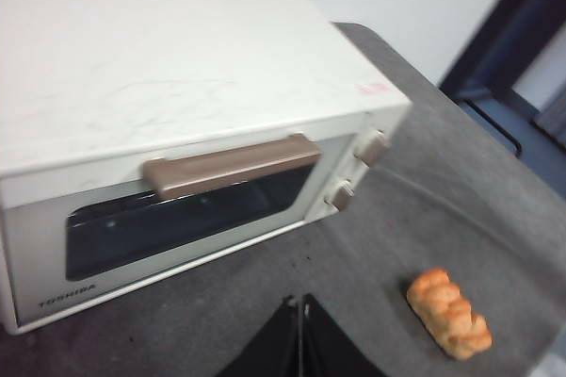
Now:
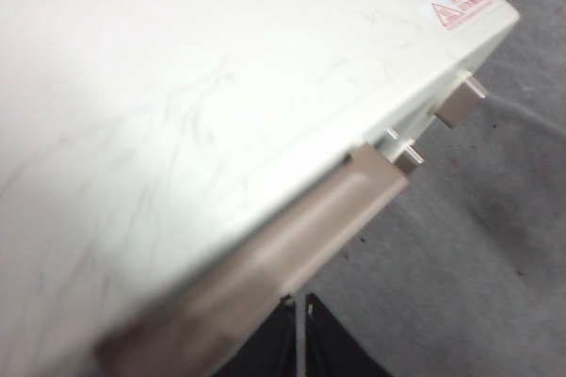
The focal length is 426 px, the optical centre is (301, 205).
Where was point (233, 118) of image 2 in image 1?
[232, 96]
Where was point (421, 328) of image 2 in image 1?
[342, 324]
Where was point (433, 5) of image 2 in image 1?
[355, 84]
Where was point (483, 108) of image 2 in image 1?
[418, 198]
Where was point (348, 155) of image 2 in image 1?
[291, 135]
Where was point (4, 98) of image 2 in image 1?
[125, 61]
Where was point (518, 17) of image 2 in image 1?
[410, 103]
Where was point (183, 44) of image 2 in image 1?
[214, 64]
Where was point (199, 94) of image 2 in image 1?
[217, 83]
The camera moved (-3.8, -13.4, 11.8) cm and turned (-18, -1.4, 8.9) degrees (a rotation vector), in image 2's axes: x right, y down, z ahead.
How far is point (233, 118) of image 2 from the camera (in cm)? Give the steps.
Match in image 1: (232, 96)
Lens distortion: small
Without the rotation = (232, 96) rotated by (18, 1.4, -8.9) degrees = (204, -49)
Parallax in y = -49 - 118 = -167 px
Pixels from centre = -49 - 205 = -254 px
Depth = (focal length × move down - pixels from centre × move ahead) / parallax = (426 × (-13.4) - (-254) × 11.8) / (-167) = (-5708.4 - (-2997.2)) / (-167) = -2711.2 / (-167) = 16.2 cm
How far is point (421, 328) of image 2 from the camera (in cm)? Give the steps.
Match in image 1: (342, 324)
Lens distortion: small
Without the rotation = (342, 324) rotated by (18, 1.4, -8.9) degrees = (358, 180)
Parallax in y = 180 - 328 = -148 px
Pixels from centre = 180 - 205 = -25 px
Depth = (focal length × move down - pixels from centre × move ahead) / parallax = (426 × (-13.4) - (-25) × 11.8) / (-148) = (-5708.4 - (-295)) / (-148) = -5413.4 / (-148) = 36.6 cm
